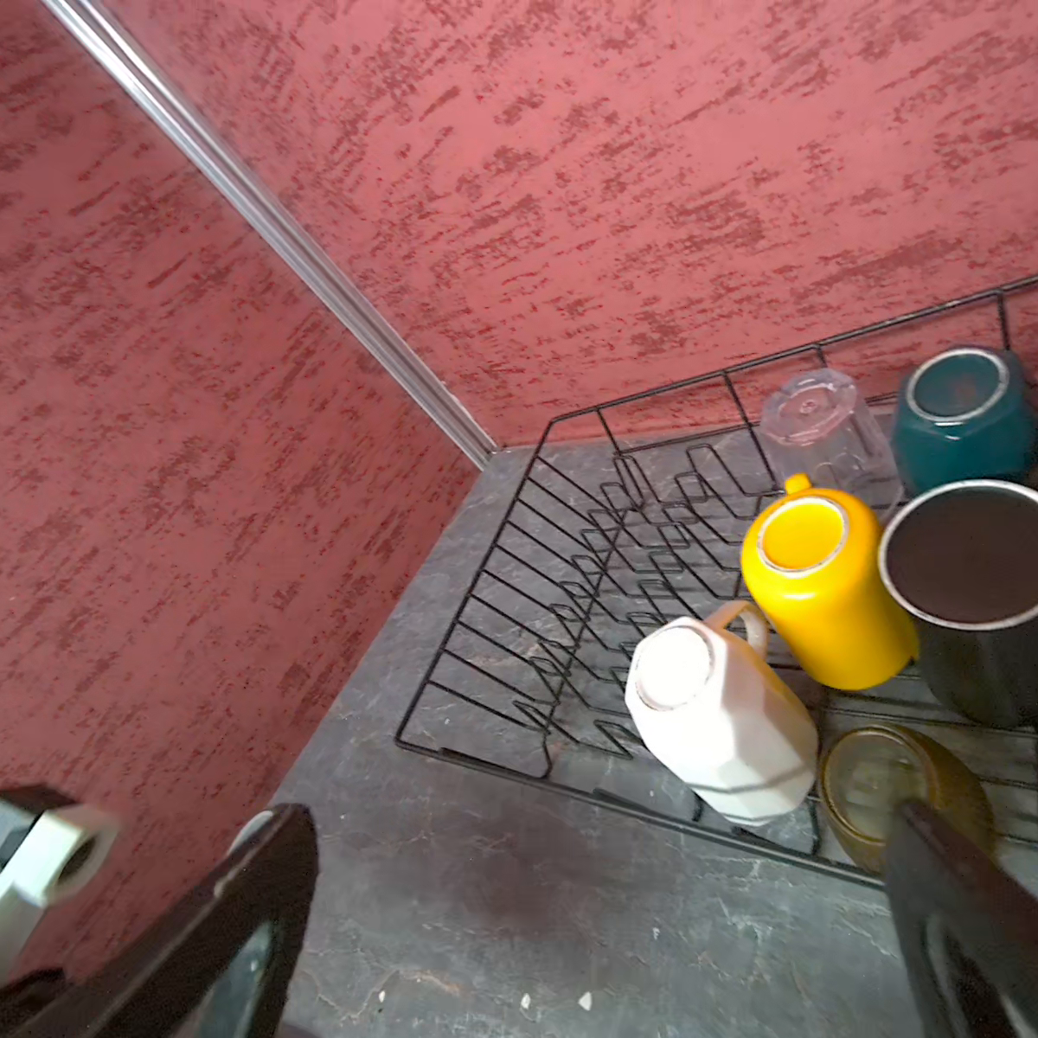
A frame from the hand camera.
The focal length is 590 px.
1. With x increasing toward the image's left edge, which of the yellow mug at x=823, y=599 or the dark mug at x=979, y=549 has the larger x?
the yellow mug
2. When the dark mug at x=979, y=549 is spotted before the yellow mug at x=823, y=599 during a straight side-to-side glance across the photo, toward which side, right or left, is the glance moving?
left
